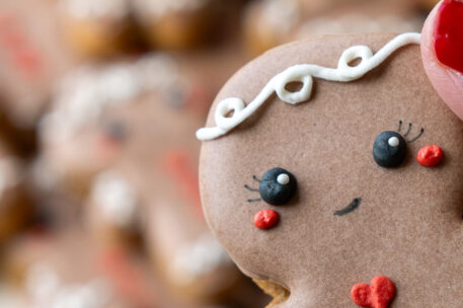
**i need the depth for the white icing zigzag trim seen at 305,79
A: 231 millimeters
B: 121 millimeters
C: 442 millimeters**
A

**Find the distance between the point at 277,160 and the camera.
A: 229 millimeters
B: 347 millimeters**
A

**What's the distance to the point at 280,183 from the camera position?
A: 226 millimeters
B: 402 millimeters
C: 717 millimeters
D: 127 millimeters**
A

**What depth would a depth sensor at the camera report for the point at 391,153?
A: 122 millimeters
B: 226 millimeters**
B

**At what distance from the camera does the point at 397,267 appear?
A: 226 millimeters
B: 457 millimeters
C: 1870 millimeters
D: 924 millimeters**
A

